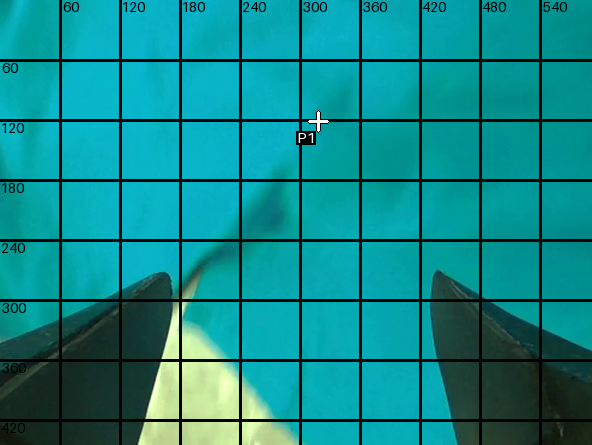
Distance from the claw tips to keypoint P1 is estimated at 13.1 cm.
